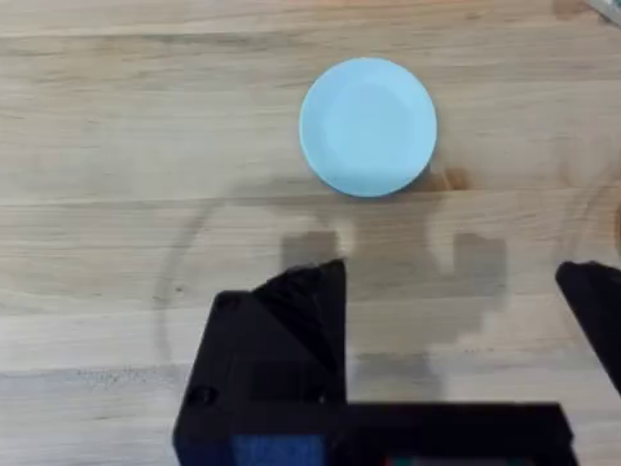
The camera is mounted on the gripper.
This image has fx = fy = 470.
Distance of the blue plate @ (368, 126) from the lens? I need it in centimeters. Tell me briefly.
Answer:
The blue plate @ (368, 126) sits about 39.4 centimeters away.
Measure how far the spot at pixel (120, 370) and the blue plate @ (368, 126) are from each other. I need it in centimeters. Tell me briefly.
Answer:
Best guess: 29.3 centimeters.
Estimate the camera's range to the spot at pixel (449, 35). I need it in centimeters. Tell me briefly.
Answer:
Maybe 39.4 centimeters.
Let me know whether the spot at pixel (397, 304) is farther from the camera than 31 centimeters.
Answer:
yes
Estimate depth: the spot at pixel (120, 370). I need it in centimeters. Tell me briefly.
Answer:
The depth is 41.1 centimeters.
Report the depth value at the spot at pixel (40, 234). I need it in centimeters. Tell me briefly.
Answer:
41.1 centimeters, roughly.
